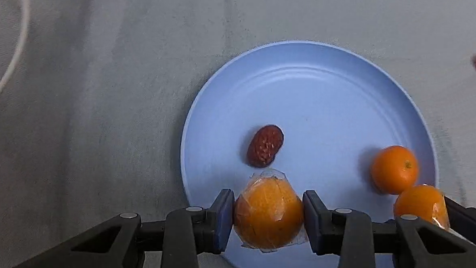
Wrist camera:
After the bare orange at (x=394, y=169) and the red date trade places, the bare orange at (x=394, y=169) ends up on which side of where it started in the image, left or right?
Left.
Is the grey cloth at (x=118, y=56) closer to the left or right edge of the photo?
Left.
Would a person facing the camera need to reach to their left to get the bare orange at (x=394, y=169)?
Yes.
